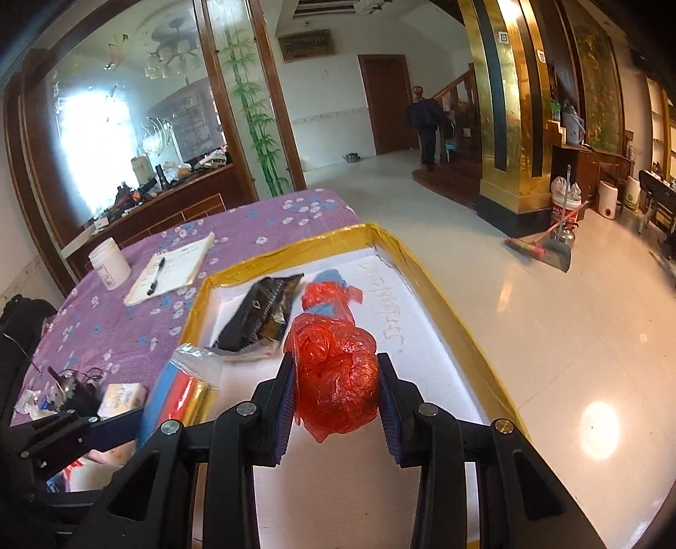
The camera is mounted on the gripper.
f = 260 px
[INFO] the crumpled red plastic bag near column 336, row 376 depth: 4 in
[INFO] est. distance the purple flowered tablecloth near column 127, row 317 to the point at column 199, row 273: 6 in
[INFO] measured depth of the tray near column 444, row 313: 7 in
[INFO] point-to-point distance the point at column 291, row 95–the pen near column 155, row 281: 171 in
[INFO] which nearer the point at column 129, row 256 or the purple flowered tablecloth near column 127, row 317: The purple flowered tablecloth near column 127, row 317
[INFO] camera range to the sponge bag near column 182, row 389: 5 in
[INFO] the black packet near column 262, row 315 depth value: 9 in
